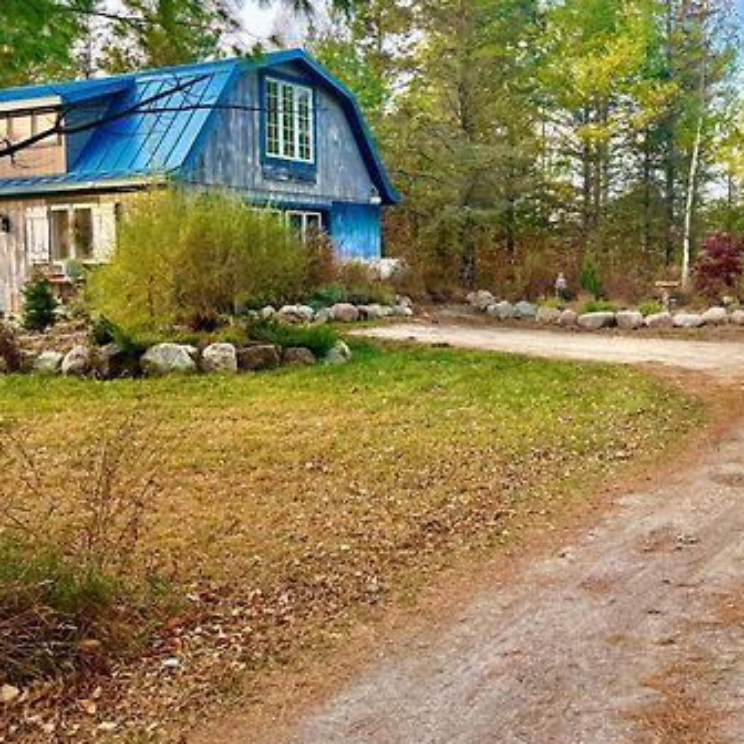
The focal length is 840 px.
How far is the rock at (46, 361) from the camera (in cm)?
918.0
